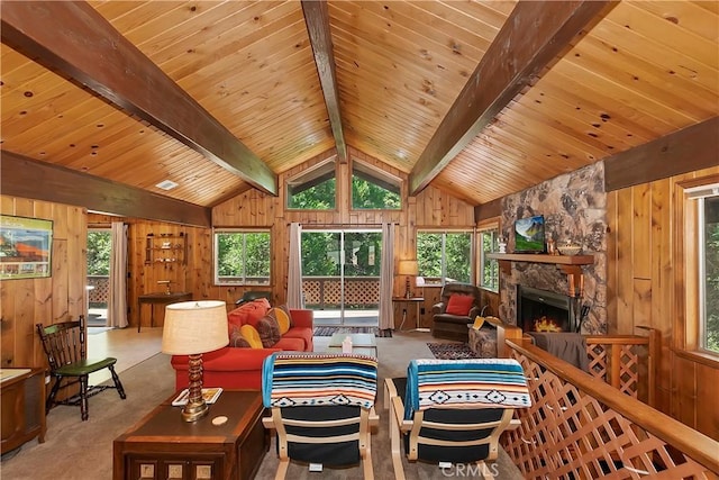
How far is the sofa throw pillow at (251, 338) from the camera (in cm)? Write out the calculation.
Edge pixels: (245, 324), (257, 348)
Actual span ≈ 29.1 cm
Span in the image = √((257 - 245)² + (348 - 324)²) = 27 px
Focal length ≈ 370 px
Depth = focal length · actual span / span in the image = 370 · 29.1 / 27 = 398.8 cm
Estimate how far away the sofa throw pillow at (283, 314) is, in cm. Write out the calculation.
Edge pixels: (283, 304), (288, 326)
Actual span ≈ 33.0 cm
Span in the image = √((288 - 283)² + (326 - 304)²) = 23 px
Depth = focal length · actual span / span in the image = 370 · 33.0 / 23 = 530.9 cm
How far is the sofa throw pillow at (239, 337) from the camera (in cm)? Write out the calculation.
Edge pixels: (240, 326), (240, 348)
Actual span ≈ 20.6 cm
Span in the image = 348 - 326 = 22 px
Depth = focal length · actual span / span in the image = 370 · 20.6 / 22 = 346.5 cm
